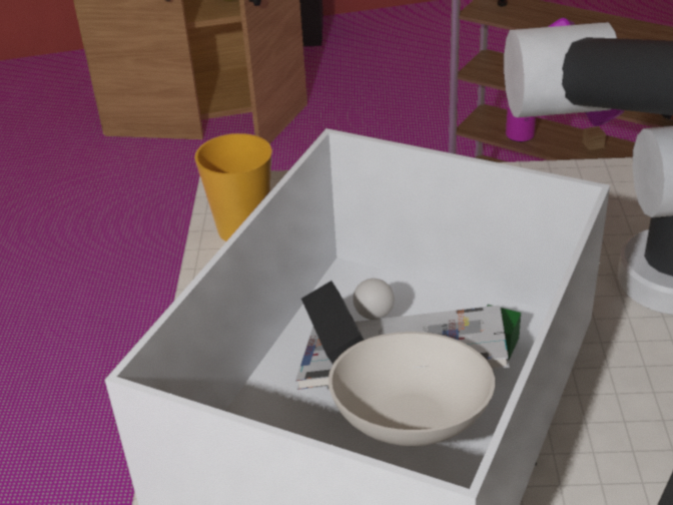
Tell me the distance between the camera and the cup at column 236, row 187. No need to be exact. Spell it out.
One hundred thirteen centimetres
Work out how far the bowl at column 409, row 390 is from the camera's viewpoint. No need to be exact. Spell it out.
Eighty-nine centimetres
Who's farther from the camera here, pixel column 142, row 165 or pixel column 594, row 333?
Pixel column 142, row 165
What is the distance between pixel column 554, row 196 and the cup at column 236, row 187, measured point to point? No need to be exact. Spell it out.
Thirty-six centimetres
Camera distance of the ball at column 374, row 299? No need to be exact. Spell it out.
One hundred one centimetres
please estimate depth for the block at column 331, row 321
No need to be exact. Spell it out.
Ninety-four centimetres
